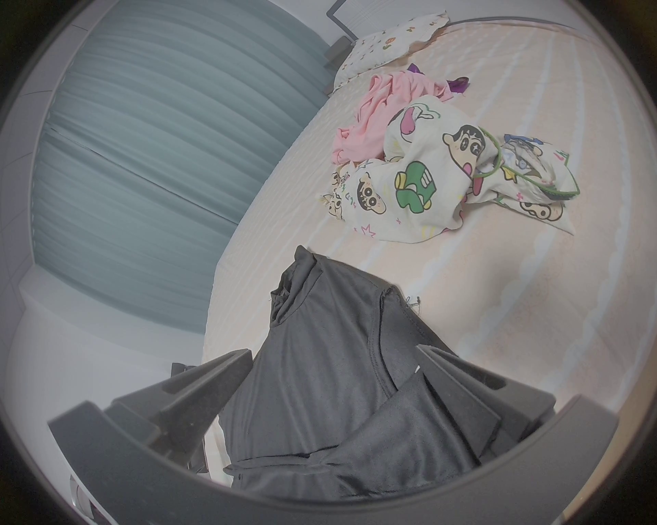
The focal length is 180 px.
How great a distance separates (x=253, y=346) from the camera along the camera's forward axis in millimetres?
370

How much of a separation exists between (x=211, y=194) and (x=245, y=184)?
0.293m

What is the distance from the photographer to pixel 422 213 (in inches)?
6.04

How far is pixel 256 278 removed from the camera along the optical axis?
0.505 metres

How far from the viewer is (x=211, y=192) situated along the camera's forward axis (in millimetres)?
1228

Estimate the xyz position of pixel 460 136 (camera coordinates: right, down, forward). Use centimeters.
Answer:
(10.8, -10.2, 10.3)

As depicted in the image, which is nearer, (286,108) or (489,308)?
(489,308)

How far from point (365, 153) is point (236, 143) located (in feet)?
4.547

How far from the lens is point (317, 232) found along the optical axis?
0.358 metres

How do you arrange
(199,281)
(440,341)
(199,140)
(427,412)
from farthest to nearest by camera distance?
(199,281), (199,140), (440,341), (427,412)

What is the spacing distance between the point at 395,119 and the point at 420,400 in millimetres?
278

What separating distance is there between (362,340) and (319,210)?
292 millimetres

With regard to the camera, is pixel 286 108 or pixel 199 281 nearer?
pixel 286 108

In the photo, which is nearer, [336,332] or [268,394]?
[336,332]

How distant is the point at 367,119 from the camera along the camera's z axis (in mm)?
238

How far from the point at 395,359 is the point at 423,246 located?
0.126 meters

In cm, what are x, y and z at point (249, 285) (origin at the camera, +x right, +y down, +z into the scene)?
(-24.0, 7.1, 51.8)

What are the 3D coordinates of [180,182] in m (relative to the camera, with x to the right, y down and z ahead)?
(-1.161, -0.632, 1.075)

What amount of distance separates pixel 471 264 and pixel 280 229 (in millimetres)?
475

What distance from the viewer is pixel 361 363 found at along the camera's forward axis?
177 millimetres

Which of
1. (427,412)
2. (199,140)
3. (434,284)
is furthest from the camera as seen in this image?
(199,140)

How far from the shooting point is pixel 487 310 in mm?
120

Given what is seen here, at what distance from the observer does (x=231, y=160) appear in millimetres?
1167
